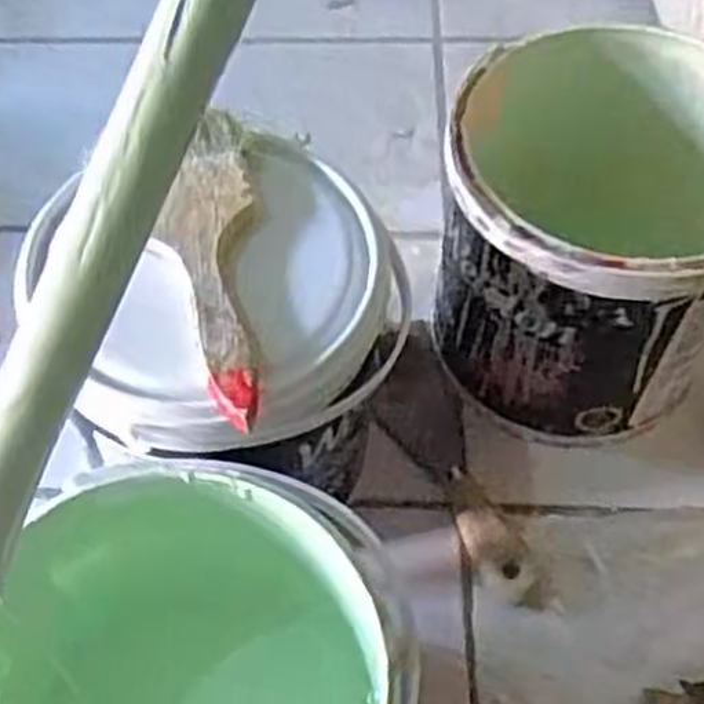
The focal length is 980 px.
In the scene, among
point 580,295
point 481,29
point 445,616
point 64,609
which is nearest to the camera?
point 64,609

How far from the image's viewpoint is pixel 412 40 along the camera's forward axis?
33.70 inches

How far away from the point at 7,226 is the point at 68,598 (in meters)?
0.360

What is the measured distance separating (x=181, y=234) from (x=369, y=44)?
0.452 metres

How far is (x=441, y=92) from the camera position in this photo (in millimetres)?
841

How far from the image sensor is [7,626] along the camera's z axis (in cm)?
44.1

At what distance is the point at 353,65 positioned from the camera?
0.839 metres

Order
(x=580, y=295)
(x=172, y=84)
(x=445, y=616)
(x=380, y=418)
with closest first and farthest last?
(x=172, y=84)
(x=580, y=295)
(x=445, y=616)
(x=380, y=418)

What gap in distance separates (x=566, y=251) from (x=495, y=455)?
18.5cm

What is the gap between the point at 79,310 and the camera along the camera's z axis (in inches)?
9.38

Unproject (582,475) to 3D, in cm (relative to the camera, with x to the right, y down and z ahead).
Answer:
(14.2, 7.8, 62.3)

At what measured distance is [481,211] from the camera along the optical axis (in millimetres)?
498

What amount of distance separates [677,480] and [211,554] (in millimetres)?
302

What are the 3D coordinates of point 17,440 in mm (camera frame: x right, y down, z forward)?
(-85, 22, 241)

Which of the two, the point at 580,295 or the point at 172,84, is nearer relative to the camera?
the point at 172,84

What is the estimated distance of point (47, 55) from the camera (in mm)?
837

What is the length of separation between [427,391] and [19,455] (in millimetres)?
429

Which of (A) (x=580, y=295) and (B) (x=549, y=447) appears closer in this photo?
(A) (x=580, y=295)

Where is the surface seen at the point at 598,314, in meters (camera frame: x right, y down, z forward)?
(0.127, -0.019, 0.522)

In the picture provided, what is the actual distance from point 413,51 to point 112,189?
66.6 cm

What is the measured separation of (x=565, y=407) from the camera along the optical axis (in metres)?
0.609

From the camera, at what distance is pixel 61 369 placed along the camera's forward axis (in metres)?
0.241
